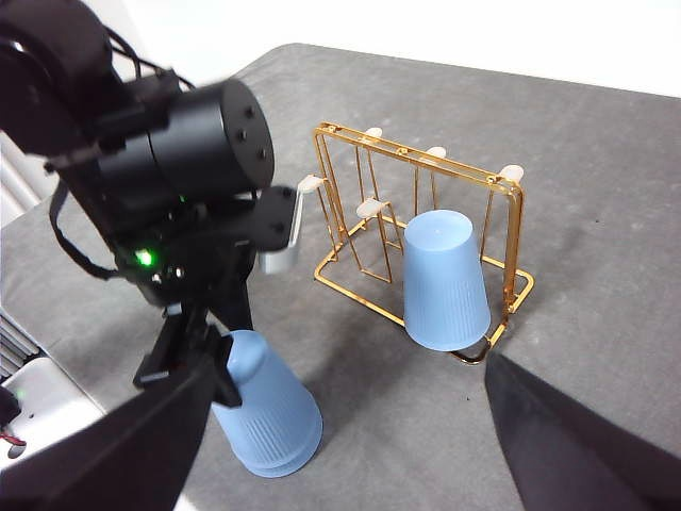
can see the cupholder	Yes
